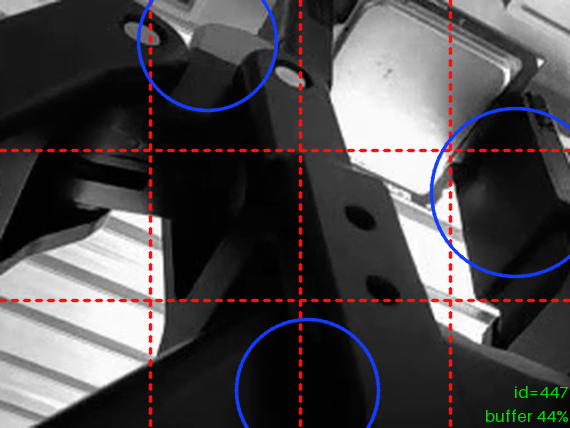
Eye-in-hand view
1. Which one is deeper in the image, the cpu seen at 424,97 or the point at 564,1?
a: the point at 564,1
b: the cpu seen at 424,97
a
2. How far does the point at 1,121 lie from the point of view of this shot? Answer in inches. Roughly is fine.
3 in
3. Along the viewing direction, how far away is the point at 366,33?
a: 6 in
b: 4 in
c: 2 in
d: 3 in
a
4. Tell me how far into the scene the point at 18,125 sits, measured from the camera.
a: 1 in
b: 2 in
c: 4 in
c
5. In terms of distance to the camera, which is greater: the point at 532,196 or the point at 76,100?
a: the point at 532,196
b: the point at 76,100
a
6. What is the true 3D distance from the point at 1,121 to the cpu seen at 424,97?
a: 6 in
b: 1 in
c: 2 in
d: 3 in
d
